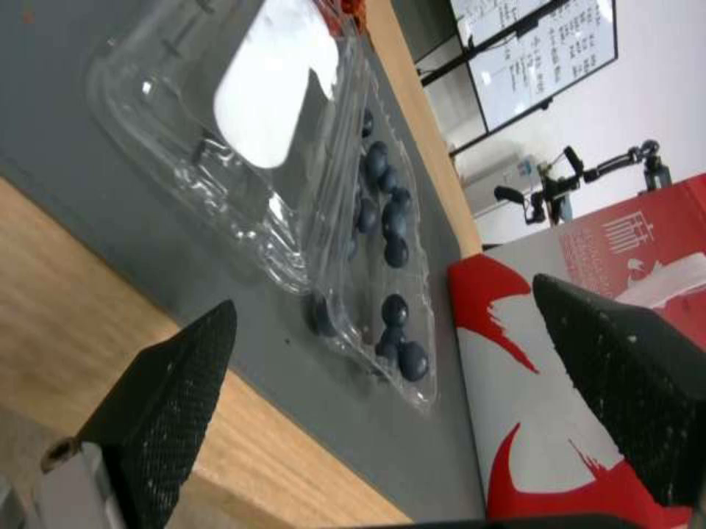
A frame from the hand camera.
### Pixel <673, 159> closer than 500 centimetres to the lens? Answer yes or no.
yes

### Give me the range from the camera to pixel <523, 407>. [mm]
392 millimetres

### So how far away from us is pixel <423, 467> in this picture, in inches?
11.0 inches

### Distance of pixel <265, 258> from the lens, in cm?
16.3 centimetres

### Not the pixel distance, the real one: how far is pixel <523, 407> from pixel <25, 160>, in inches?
16.9 inches

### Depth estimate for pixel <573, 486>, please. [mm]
353 millimetres

